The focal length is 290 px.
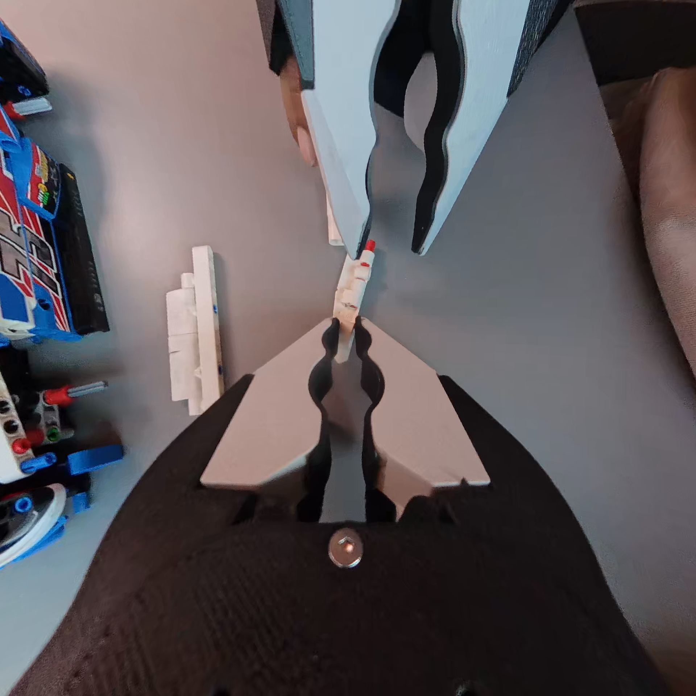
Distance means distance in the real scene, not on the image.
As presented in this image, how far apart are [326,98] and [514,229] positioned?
0.434ft

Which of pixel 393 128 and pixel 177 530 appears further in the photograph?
pixel 393 128

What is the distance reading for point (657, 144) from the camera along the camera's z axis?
16.9 centimetres

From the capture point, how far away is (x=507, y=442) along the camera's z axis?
7.4cm

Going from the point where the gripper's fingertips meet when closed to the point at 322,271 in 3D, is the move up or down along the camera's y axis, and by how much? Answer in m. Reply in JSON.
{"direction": "up", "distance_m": 0.028}

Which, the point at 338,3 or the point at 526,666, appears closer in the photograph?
the point at 526,666

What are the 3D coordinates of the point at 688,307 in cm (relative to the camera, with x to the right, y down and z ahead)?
(16.8, -2.0, 14.4)

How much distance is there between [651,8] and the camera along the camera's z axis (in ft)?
0.933

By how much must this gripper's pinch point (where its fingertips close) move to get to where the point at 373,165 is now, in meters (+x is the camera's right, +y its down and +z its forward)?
(0.015, -0.095, 0.023)

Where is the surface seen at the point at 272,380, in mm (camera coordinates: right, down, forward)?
(-24, 10, 94)

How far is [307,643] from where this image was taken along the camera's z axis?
4.0 cm

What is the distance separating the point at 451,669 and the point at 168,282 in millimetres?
179

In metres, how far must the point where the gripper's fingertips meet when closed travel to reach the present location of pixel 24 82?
0.227

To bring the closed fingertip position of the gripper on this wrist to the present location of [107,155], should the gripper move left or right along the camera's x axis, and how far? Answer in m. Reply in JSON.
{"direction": "left", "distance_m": 0.138}

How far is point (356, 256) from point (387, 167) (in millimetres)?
78

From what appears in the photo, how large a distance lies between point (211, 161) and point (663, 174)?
25.4 cm

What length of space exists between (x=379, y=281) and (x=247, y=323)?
0.076m

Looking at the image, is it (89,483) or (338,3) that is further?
(89,483)

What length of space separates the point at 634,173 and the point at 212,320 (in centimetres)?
27.6

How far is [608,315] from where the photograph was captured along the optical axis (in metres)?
0.166

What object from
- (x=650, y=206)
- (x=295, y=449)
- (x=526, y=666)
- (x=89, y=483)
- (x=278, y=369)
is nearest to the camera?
(x=526, y=666)

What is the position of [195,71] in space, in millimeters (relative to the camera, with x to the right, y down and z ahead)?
(-94, -171, 180)

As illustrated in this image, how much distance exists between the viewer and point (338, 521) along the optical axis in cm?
14.1

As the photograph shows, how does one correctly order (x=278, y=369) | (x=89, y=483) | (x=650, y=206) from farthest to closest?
(x=650, y=206) > (x=89, y=483) > (x=278, y=369)

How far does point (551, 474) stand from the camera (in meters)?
0.149

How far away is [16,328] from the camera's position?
4.76 inches

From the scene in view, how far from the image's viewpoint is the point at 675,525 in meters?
0.147
